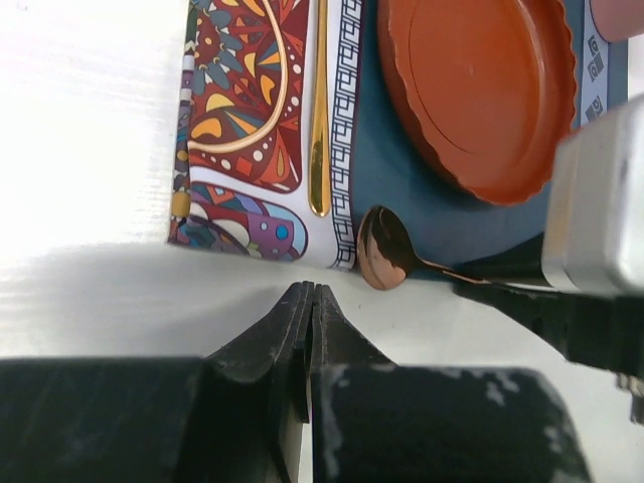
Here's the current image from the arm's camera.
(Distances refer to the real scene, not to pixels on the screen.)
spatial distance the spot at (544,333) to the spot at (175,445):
6.5 in
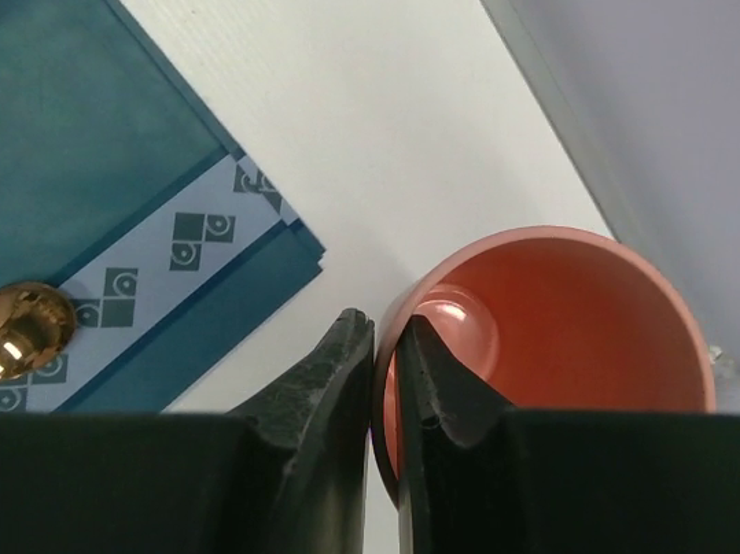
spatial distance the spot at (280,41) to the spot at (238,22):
0.9 in
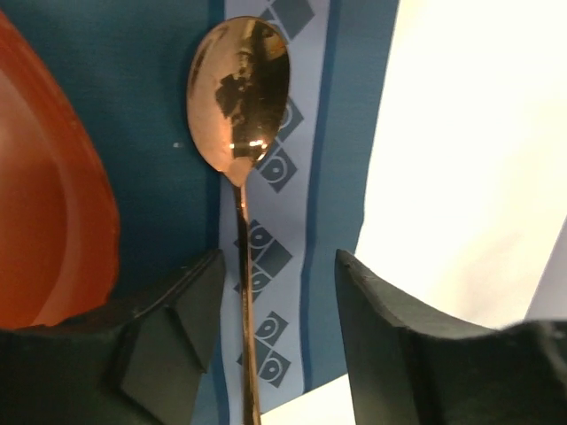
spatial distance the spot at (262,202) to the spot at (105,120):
2.7 in
